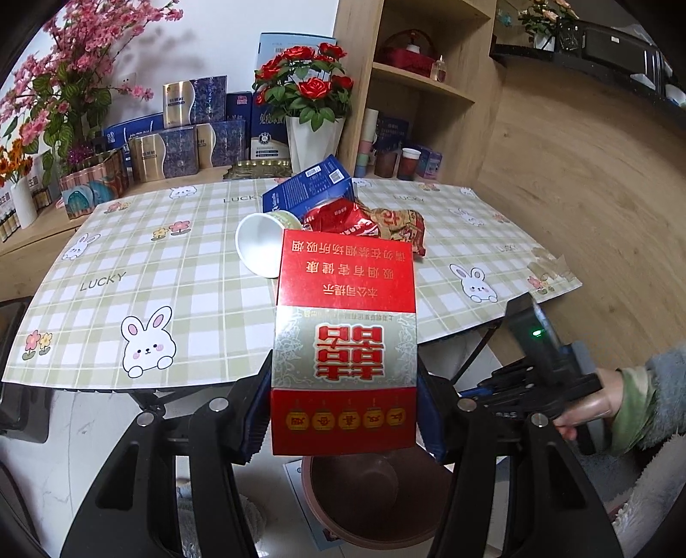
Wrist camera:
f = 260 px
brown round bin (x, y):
(309, 494)
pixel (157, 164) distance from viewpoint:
645mm
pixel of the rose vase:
(315, 141)
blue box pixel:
(309, 189)
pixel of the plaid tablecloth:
(129, 266)
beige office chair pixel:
not in this picture
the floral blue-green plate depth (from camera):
not in frame
